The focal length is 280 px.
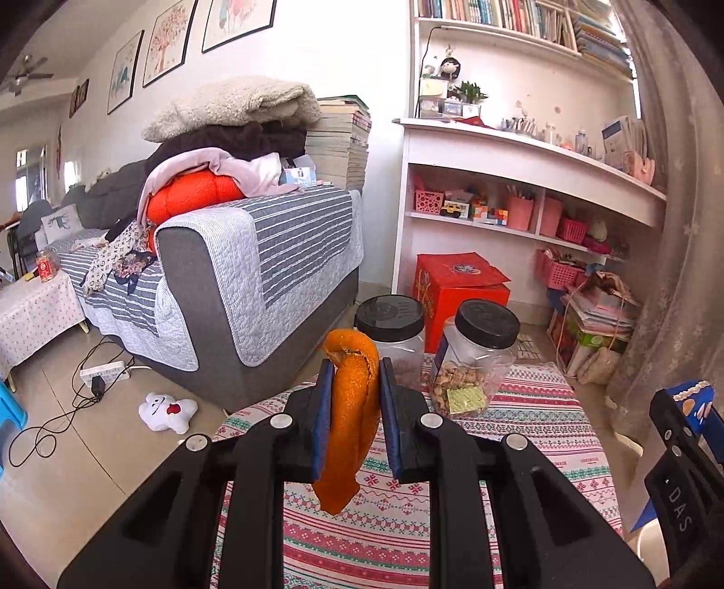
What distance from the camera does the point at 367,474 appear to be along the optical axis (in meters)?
0.305

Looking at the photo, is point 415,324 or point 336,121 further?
point 336,121

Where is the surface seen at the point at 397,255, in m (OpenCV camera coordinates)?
(0.123, -0.131, 0.813)

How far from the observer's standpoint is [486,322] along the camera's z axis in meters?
0.333

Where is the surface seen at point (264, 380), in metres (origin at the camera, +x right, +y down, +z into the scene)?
(-0.215, 0.190, 0.613)

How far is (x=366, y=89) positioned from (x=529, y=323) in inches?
50.64

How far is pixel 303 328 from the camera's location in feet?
2.535

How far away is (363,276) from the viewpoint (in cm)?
127.1

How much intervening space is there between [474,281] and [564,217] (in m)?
0.510

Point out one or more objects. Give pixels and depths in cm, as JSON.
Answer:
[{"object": "red box", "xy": [457, 286], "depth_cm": 81.8}, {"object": "grey sofa", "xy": [254, 281], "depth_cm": 51.6}, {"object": "patterned cloth", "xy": [554, 434], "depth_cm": 33.1}, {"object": "curled orange peel", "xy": [351, 408], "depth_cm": 10.0}]

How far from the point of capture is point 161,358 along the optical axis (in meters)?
0.600

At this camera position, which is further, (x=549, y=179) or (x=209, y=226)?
(x=549, y=179)

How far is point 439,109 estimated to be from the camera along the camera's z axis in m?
0.791

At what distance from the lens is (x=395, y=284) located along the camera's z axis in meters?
0.853

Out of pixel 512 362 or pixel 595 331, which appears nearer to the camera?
pixel 512 362

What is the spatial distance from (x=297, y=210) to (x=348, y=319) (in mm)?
592

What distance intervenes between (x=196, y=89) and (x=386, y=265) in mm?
1028

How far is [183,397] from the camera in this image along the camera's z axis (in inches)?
26.76
